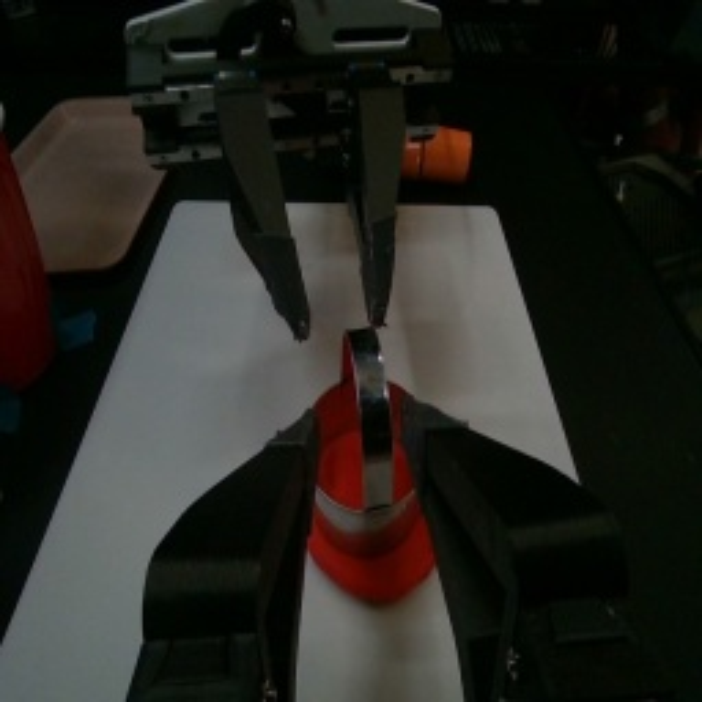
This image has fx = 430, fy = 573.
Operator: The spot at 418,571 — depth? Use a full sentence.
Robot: The photo places the spot at 418,571 at a depth of 7.3 inches.
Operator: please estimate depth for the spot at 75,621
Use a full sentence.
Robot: Seen from the camera, the spot at 75,621 lies at a depth of 7.3 inches.
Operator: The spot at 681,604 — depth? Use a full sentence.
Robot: The z-distance from the camera to the spot at 681,604 is 7.4 inches.
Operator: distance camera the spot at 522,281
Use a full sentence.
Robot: The photo places the spot at 522,281 at a depth of 11.9 inches.
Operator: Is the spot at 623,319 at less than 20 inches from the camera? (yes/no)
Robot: Yes
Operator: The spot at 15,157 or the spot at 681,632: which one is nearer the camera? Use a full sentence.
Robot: Measured from the camera, the closer of the spot at 15,157 and the spot at 681,632 is the spot at 681,632.
